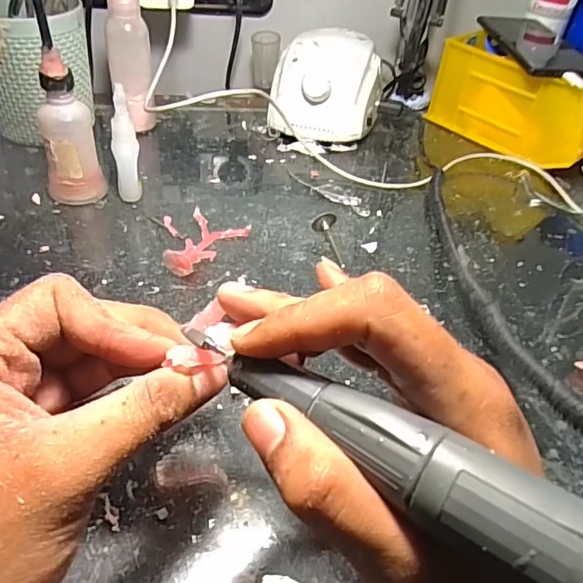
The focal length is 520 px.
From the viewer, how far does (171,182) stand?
0.447 metres

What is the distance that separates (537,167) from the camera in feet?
1.656

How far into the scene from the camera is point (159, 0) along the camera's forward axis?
475 millimetres

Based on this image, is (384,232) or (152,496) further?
(384,232)

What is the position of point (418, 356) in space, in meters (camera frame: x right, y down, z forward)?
(0.036, 0.018, 0.145)

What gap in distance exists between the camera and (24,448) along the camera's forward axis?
152 millimetres

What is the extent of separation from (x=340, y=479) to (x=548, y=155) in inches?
18.96

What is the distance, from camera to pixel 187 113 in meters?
0.544

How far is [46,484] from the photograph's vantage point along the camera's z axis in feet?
0.486

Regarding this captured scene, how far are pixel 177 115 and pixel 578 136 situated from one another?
0.394 metres

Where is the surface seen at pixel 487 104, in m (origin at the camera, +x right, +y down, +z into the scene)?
(0.203, -0.193, 0.533)

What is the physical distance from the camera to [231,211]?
1.391ft

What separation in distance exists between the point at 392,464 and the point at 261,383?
0.048 m

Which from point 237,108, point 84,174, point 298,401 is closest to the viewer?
point 298,401

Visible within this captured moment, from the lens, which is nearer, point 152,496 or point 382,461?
point 382,461

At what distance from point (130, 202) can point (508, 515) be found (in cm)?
36.8

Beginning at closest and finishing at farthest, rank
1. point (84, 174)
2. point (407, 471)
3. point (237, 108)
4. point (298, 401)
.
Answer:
point (407, 471) → point (298, 401) → point (84, 174) → point (237, 108)

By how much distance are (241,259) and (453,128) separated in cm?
33.2

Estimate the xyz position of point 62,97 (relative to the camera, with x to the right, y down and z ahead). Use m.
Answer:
(-0.162, -0.137, 0.365)

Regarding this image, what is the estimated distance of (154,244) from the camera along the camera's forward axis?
1.245ft

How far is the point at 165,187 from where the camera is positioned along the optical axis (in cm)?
44.0

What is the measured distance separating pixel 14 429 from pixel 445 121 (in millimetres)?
542
